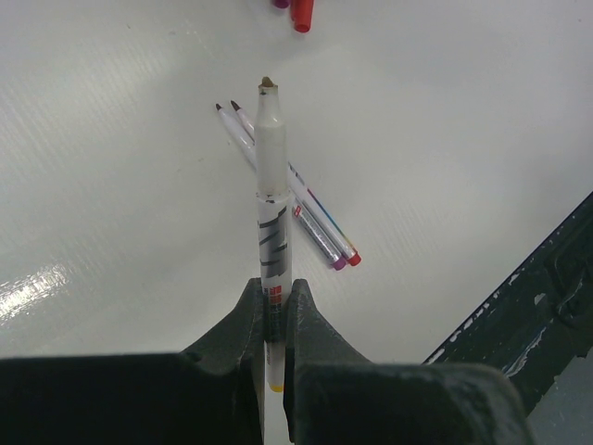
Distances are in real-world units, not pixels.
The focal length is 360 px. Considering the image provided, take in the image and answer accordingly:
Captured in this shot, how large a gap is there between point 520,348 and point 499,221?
0.387ft

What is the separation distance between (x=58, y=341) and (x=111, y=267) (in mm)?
44

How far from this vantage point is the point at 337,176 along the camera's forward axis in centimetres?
25.6

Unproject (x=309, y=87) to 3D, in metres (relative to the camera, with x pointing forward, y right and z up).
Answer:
(0.249, 0.006, 0.096)

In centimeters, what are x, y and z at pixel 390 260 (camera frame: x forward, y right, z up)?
(27.3, 6.8, -2.7)

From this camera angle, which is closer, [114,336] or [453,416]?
[453,416]

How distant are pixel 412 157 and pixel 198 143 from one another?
16.6cm

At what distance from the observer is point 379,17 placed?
27.7cm

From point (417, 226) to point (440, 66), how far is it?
13.9 cm

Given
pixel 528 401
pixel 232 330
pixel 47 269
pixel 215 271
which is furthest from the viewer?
pixel 528 401

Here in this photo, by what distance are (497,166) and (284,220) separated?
0.970 ft

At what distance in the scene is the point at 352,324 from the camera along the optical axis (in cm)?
25.7

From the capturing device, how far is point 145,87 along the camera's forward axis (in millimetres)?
204

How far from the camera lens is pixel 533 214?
1.148ft

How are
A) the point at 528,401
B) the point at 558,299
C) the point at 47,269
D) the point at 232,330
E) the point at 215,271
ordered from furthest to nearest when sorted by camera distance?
the point at 558,299 → the point at 528,401 → the point at 215,271 → the point at 47,269 → the point at 232,330

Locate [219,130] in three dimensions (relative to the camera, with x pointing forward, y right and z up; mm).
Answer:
(221, -50, 59)

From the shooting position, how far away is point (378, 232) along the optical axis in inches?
10.62

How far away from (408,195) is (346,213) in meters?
0.059

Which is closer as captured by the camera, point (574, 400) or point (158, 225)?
point (158, 225)

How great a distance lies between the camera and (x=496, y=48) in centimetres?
33.5

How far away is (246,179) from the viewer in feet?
0.747

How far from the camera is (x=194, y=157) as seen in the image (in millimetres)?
214

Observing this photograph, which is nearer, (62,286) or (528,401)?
(62,286)
